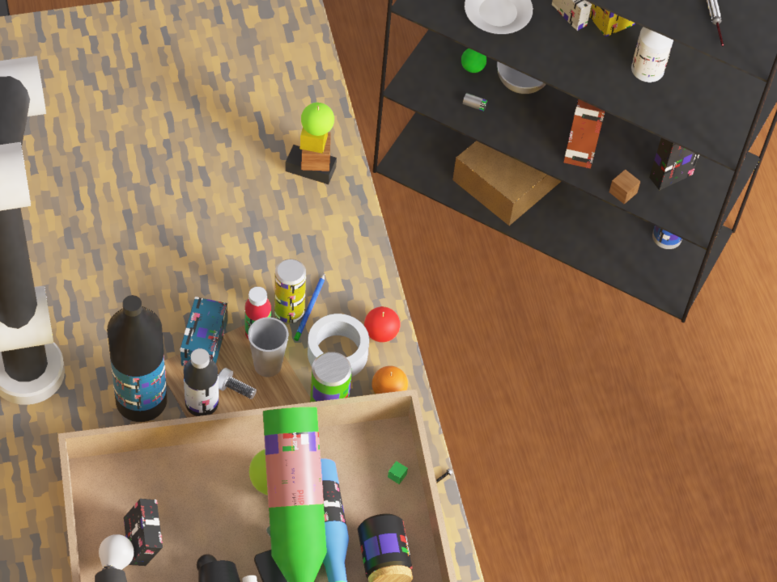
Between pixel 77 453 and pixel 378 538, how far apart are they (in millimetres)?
531

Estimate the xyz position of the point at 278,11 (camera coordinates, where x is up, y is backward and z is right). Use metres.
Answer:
(0.546, -3.804, -0.216)

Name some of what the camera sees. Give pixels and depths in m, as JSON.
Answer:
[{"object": "can", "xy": [330, 377], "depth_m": 3.228}, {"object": "cube", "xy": [397, 472], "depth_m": 3.250}]

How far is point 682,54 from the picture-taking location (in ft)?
13.367

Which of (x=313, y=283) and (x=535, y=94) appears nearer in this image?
(x=313, y=283)

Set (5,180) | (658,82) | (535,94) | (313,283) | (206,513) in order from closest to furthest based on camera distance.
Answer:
(5,180)
(206,513)
(313,283)
(658,82)
(535,94)

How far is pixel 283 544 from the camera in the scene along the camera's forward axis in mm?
3076

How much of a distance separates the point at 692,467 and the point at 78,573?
5.281 feet

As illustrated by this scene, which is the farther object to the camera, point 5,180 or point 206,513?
point 206,513

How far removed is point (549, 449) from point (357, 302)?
3.004 ft

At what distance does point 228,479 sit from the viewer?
3250 millimetres

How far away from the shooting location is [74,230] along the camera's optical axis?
3501 mm

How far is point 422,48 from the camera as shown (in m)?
4.412

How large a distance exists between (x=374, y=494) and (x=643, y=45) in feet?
3.997

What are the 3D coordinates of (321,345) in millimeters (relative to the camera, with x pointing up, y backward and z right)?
(-95, -3404, -117)

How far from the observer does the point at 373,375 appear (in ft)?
11.082

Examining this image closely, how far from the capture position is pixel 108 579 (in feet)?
9.933

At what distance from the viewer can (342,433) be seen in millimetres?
3310
